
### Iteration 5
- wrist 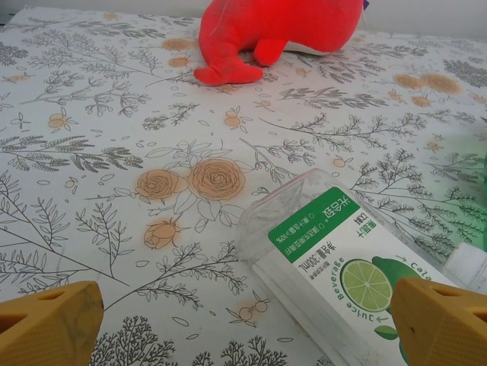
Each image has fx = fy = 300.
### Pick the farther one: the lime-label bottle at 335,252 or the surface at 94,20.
surface at 94,20

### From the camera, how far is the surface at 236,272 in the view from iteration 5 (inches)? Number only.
6.7


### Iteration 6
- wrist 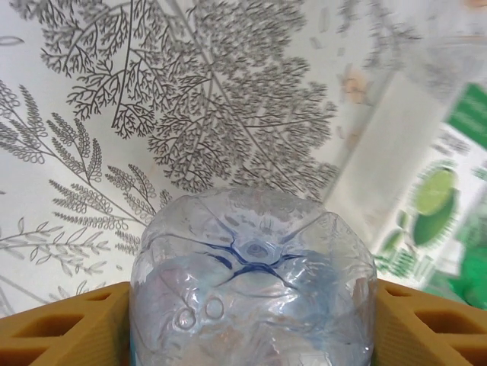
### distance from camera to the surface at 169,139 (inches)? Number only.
4.9

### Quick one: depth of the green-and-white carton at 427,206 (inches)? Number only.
5.4


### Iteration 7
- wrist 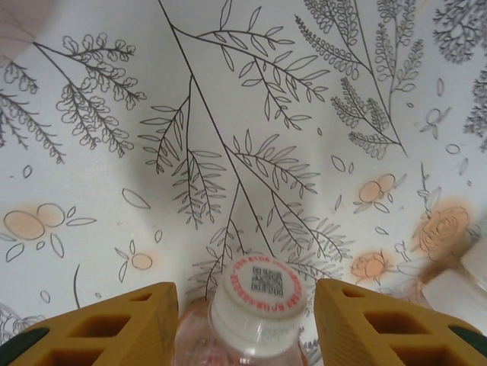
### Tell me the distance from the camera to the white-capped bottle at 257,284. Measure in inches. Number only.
3.6


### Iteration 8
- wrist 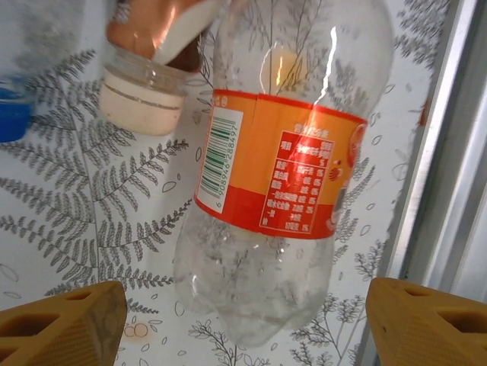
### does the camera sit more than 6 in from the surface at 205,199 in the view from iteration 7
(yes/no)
No

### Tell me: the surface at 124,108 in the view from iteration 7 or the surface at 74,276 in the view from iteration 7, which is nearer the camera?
surface at 124,108 in the view from iteration 7

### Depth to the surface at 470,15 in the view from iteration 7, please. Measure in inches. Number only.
3.8

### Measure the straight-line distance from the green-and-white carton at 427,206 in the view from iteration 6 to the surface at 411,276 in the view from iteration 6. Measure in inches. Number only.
1.5

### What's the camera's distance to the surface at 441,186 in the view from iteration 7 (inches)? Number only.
5.1

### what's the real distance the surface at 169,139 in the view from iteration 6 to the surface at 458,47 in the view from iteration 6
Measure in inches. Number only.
6.4

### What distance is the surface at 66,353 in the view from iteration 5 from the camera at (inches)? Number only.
3.0

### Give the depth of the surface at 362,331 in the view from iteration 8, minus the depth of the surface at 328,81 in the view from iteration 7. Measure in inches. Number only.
3.1

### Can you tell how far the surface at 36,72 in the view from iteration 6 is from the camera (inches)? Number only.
4.0

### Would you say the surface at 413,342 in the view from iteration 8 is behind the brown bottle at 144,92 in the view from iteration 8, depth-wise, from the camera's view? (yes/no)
No

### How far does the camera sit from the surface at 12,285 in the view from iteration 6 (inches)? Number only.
4.9

